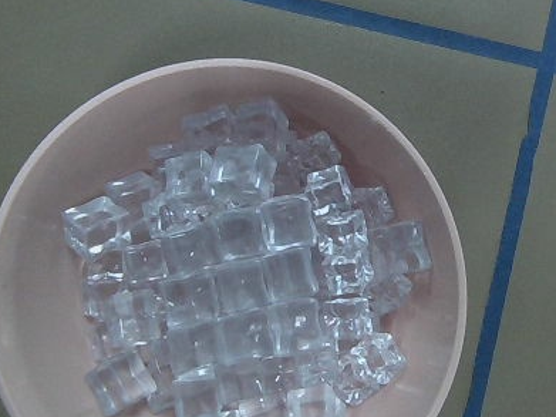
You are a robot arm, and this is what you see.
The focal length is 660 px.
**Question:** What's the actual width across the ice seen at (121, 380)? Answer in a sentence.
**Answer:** I'd estimate 2.7 centimetres.

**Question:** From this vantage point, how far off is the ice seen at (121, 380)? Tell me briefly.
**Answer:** Somewhere near 32.3 centimetres.

